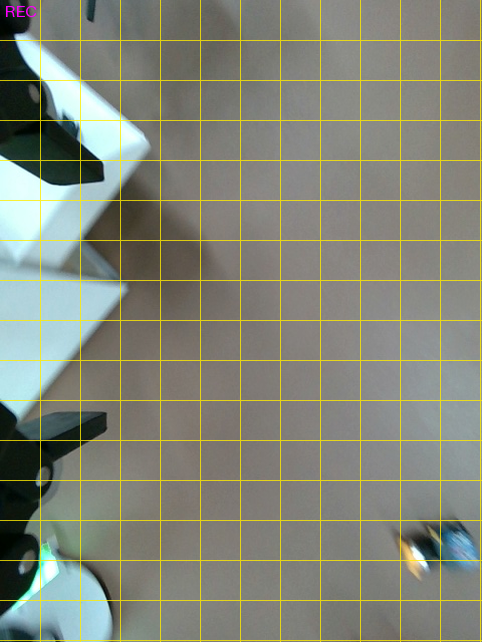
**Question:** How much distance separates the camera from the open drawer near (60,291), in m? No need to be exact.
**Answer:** roughly 0.45 meters

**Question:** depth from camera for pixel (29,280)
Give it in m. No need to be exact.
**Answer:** roughly 0.39 meters

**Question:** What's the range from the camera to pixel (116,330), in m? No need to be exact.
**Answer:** roughly 0.59 meters

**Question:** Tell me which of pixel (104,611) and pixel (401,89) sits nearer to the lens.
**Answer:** pixel (401,89)

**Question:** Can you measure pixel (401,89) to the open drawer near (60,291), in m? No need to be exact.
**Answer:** roughly 0.48 meters

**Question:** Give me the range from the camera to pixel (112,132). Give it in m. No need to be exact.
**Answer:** roughly 0.43 meters

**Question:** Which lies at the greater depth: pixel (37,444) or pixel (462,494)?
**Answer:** pixel (462,494)

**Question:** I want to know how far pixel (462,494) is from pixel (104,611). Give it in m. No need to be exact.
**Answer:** roughly 0.54 meters

